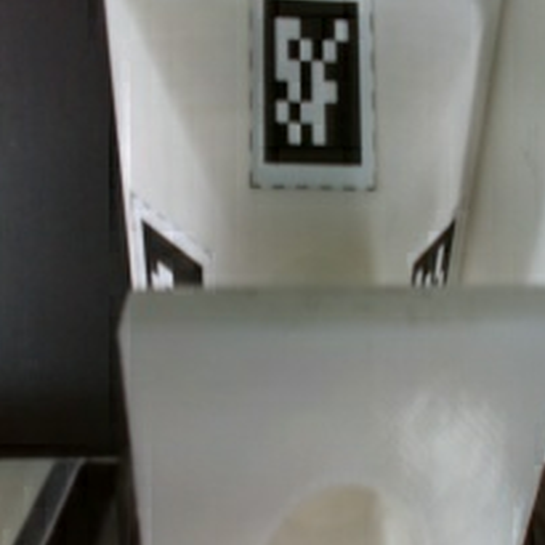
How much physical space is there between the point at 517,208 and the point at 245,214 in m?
0.06

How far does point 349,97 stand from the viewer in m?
0.09

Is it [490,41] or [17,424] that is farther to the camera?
[17,424]

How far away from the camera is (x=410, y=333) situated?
0.146 ft

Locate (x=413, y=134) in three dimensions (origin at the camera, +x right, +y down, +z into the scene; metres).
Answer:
(0.030, -0.016, 0.088)

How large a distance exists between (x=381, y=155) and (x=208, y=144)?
1.43 inches

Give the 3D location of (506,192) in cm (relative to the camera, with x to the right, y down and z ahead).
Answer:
(5.1, -1.0, 9.1)

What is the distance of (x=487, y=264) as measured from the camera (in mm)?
97

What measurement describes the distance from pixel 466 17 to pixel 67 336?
0.11 metres

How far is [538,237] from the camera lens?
83 millimetres

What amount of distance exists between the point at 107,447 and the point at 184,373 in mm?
101

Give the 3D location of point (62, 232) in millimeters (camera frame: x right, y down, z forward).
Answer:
(-55, -6, 112)

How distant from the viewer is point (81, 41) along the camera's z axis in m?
0.10

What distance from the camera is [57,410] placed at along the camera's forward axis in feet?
0.42

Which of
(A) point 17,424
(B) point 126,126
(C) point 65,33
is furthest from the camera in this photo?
(A) point 17,424

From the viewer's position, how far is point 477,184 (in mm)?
98

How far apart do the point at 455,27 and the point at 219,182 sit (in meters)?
0.05

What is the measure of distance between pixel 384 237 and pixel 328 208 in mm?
12

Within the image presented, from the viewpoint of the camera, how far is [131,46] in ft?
0.25

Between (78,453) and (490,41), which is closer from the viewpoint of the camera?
(490,41)

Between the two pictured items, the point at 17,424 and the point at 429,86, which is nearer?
the point at 429,86

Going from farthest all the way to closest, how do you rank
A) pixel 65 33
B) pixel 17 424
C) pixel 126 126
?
pixel 17 424 → pixel 65 33 → pixel 126 126

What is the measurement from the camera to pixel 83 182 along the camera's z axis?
0.11 m
